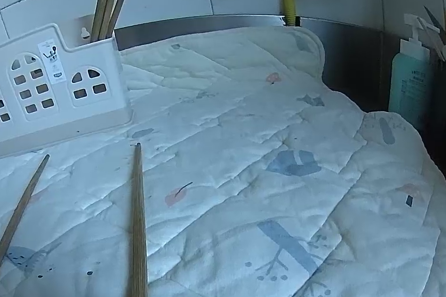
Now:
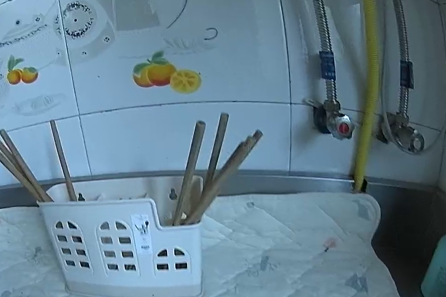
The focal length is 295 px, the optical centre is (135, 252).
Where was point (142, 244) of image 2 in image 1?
[54, 73]
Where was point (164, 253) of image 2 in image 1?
[78, 77]
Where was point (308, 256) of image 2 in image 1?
[251, 87]
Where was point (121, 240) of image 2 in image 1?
[33, 74]
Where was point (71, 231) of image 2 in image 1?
out of view
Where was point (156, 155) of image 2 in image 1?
hidden
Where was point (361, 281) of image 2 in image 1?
[316, 100]
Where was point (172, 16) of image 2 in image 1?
out of view
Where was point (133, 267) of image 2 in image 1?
[51, 102]
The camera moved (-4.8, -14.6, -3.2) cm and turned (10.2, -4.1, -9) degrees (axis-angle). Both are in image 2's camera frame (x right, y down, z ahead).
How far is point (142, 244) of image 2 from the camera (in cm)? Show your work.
Match in image 1: (54, 73)
Lens distortion: too large to triangulate
Depth by eye ≈ 33.5 cm
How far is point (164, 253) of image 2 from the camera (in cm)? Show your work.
Match in image 1: (78, 77)
Lens distortion: too large to triangulate
Depth by eye ≈ 33.9 cm
